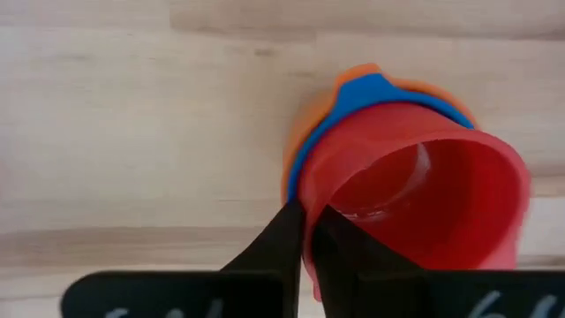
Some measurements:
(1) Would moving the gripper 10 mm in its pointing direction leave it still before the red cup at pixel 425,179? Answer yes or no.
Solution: yes
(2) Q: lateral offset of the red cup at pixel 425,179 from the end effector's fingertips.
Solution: right by 59 mm
